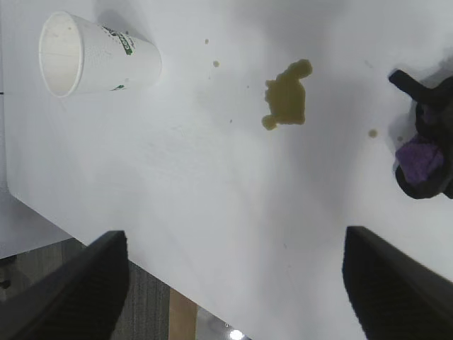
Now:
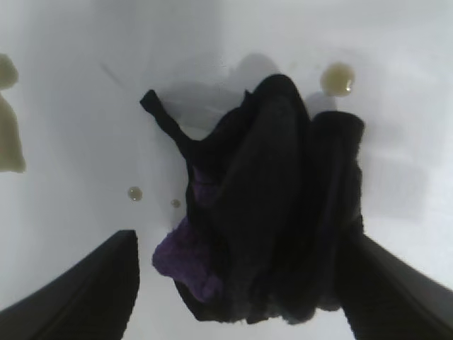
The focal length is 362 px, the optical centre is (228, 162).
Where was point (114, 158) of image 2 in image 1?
[363, 112]
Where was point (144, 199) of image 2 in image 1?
[379, 136]
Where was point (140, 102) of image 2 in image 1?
[388, 77]
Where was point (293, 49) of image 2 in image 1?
out of view
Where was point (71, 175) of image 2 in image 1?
[332, 124]
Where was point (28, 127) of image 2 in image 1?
[311, 98]
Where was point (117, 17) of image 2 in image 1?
[379, 34]
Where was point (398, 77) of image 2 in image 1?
out of view
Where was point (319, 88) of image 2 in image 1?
out of view
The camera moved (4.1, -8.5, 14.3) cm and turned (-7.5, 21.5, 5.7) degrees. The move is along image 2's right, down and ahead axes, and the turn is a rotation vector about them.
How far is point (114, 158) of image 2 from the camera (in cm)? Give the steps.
Same point in image 1: (363, 112)
Lens distortion: small
Corrected for the turn = (363, 112) rotated by (7.5, -21.5, -5.7) degrees = (215, 61)
Disparity in x = 215 - 114 = 101 px
Pixels from centre = 215 - 228 = -13 px
Depth = (focal length * move right - pixels from centre * move ahead) / disparity = (362 * 4.1 - (-13) * 14.3) / 101 = (1484.2 - (-185.9)) / 101 = 1670.1 / 101 = 16.5 cm
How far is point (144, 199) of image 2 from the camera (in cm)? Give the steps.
Same point in image 1: (379, 136)
Lens distortion: small
Corrected for the turn = (379, 136) rotated by (7.5, -21.5, -5.7) degrees = (231, 83)
Disparity in y = 83 - 199 = -116 px
Pixels from centre = 83 - 162 = -79 px
Depth = (focal length * move down - pixels from centre * move ahead) / disparity = (362 * (-8.5) - (-79) * 14.3) / (-116) = (-3077 - (-1129.7)) / (-116) = -1947.3 / (-116) = 16.8 cm
